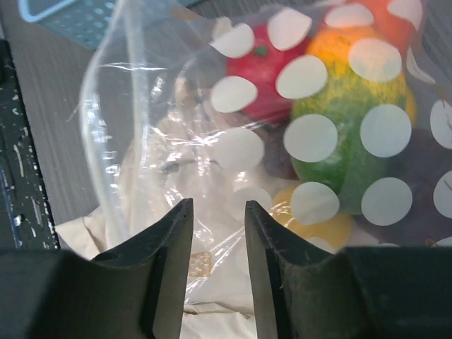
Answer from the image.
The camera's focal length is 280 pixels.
If a marble started at the basket seen at (x=82, y=20) and rolled straight toward the left edge of the photo, would it cross the photo's centre line?
=> No.
Which vertical edge of the picture, right or left, is furthest from the basket seen at (x=82, y=20)?
=> Right.
